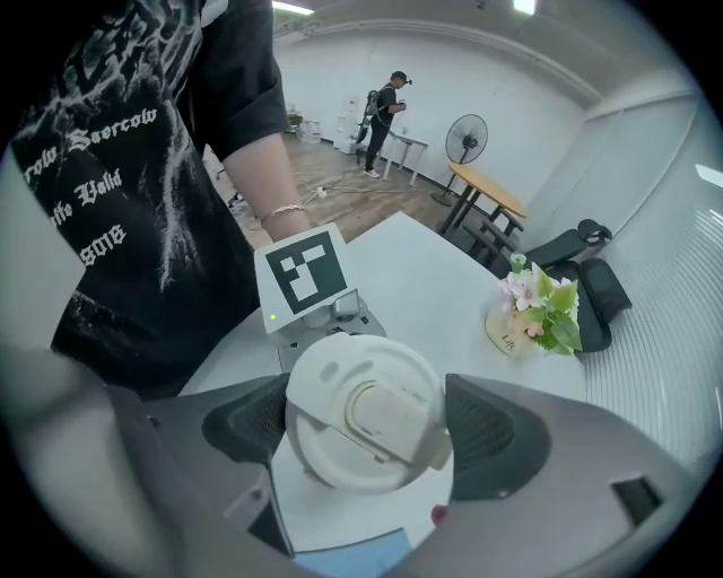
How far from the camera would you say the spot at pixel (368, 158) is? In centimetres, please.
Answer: About 236.1 cm.
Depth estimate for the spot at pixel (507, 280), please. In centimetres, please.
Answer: About 29.7 cm.
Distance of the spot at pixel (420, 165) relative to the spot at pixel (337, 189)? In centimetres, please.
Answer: About 204.2 cm.
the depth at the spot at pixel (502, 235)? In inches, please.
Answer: Roughly 29.5 in.
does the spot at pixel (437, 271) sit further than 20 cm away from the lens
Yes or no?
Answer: Yes
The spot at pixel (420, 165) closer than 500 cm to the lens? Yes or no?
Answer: Yes
